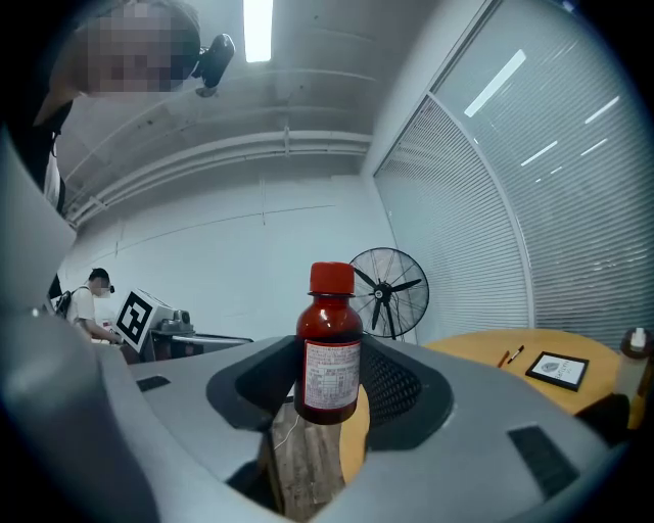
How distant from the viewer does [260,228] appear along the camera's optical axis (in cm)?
160.3

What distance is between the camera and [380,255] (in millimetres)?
1280

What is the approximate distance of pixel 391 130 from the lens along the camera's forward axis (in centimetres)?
120.2

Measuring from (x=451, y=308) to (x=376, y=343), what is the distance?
4.328ft

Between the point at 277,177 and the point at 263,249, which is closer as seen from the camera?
the point at 263,249

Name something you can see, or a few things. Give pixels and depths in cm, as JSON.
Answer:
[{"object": "small bottle", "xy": [330, 347], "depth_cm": 9.5}]

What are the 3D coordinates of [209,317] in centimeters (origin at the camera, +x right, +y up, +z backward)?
(-121.4, -58.2, -130.4)

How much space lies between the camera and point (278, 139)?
4.342 ft

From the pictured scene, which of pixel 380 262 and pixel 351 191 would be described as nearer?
pixel 380 262

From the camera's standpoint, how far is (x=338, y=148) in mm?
1609

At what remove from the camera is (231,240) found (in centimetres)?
152.2

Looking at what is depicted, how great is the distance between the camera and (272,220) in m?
1.646

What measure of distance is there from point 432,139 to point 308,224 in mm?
1408

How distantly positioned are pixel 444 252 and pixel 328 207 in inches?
50.97

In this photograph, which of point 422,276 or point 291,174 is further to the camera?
point 291,174

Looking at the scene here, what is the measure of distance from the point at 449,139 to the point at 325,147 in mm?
1293

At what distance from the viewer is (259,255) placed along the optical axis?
153.4cm

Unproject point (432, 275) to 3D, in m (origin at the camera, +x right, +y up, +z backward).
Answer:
(0.872, -0.125, -1.155)
